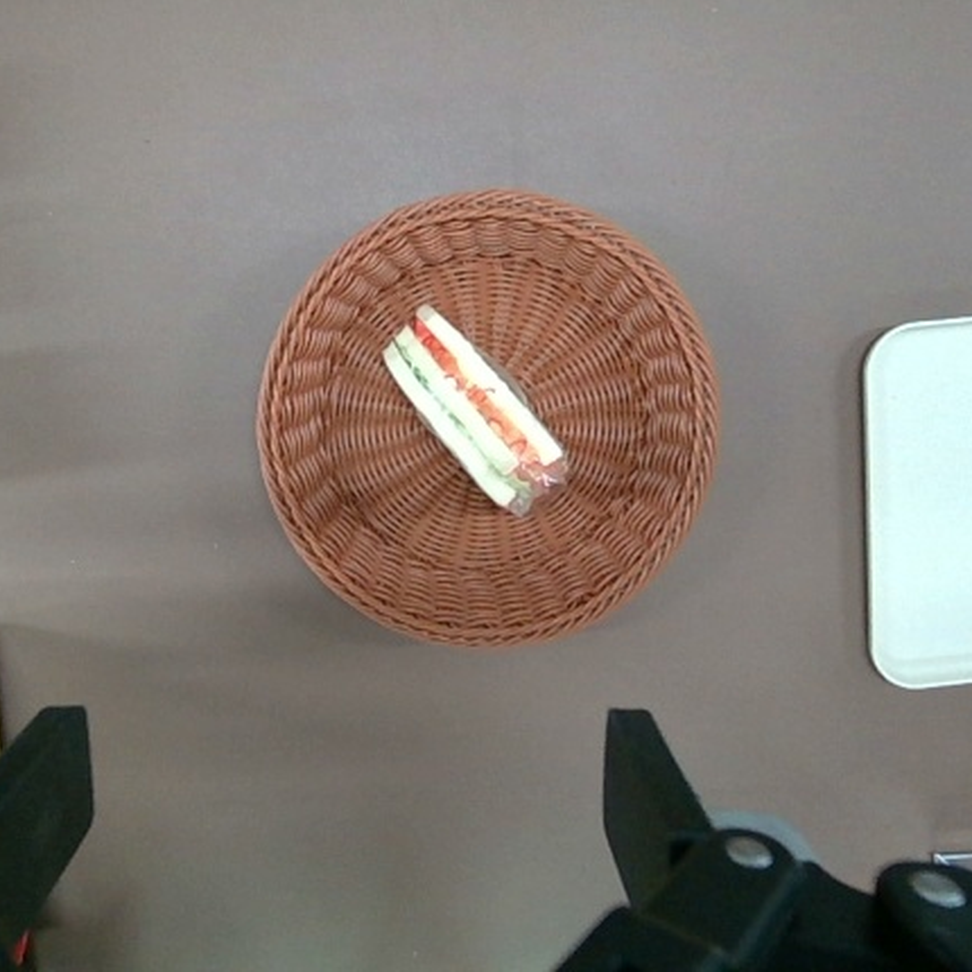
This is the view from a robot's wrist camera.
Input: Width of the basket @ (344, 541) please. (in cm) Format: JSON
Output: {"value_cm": 29.2}
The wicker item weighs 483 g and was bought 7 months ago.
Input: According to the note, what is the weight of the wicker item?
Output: 483 g
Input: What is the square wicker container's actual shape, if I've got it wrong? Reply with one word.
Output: Round
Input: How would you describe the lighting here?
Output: Soft and fairly dim
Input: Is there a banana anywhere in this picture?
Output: No, there is no banana in view.
